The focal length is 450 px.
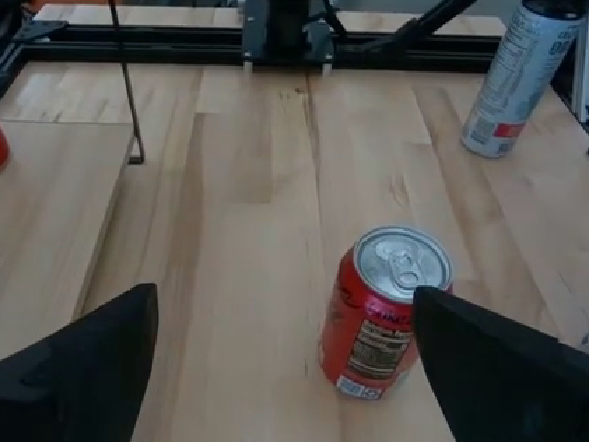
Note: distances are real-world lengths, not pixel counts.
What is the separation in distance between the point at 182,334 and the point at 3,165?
0.232 metres

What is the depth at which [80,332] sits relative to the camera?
7.1 cm

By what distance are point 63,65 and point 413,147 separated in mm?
478

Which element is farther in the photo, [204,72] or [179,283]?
[204,72]

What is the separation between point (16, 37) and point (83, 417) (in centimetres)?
72.4

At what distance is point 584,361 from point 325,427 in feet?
0.864

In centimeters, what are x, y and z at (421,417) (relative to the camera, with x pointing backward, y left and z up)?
(-32.0, -8.8, -13.7)

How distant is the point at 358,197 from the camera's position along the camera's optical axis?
0.466 meters

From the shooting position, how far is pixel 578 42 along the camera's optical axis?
606 mm

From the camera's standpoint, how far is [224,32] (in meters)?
0.660

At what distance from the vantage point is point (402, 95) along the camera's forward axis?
0.604 m

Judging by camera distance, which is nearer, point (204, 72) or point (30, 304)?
point (30, 304)

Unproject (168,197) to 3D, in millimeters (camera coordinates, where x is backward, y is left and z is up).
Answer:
(-444, 126, 23)

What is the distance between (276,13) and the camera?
1.939ft

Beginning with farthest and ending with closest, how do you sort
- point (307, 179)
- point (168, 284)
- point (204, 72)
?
point (204, 72) > point (307, 179) > point (168, 284)

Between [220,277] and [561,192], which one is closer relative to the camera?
[220,277]

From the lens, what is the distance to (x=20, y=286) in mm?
310

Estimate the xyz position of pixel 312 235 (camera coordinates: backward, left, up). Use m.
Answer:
(-0.426, -0.016, -0.014)

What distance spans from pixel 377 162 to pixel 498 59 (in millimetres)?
152

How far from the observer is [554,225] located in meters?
0.462

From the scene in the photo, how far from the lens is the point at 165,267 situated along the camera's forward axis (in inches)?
15.21

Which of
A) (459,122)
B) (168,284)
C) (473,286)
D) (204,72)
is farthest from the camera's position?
(204,72)

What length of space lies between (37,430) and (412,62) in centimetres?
66.9
